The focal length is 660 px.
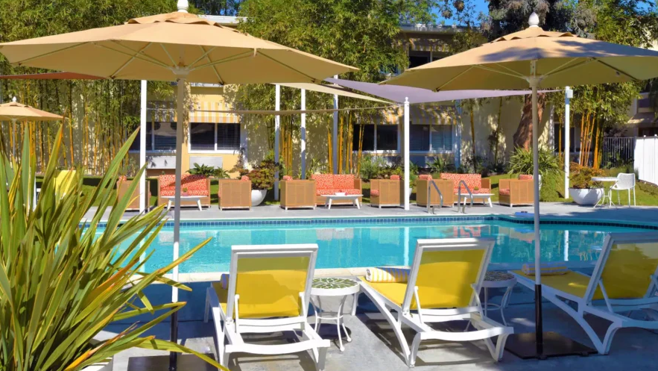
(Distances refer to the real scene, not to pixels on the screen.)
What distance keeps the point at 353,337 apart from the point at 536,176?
1.82 m

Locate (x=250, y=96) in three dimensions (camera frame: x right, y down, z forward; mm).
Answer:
(-2328, -2638, 19628)

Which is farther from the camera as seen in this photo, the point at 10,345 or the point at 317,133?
the point at 317,133

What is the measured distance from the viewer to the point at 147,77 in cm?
569

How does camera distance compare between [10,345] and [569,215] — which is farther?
[569,215]

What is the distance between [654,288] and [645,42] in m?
17.8

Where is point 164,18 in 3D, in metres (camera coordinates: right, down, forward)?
(-1.09, -1.11, 4.37)

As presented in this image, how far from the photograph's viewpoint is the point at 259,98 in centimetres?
1945

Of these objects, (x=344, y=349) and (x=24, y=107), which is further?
(x=24, y=107)

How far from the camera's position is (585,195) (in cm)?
1654

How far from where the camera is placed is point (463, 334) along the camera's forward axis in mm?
4322

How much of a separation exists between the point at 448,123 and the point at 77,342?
69.7ft

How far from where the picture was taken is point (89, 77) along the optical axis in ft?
19.0

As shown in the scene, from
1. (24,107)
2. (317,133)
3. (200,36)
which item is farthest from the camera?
(317,133)

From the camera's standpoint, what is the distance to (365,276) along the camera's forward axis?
569 cm

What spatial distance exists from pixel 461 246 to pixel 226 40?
205 cm

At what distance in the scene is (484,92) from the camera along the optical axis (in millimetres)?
10400

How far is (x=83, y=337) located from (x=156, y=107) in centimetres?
1798

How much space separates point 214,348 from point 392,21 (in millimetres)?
15643

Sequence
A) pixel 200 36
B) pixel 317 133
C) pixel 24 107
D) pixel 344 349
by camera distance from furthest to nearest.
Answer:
pixel 317 133
pixel 24 107
pixel 344 349
pixel 200 36

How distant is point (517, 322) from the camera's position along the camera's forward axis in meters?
5.44

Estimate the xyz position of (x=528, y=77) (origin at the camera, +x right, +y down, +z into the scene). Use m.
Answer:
(1.57, -0.85, 5.25)

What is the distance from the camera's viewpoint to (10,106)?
43.9 ft
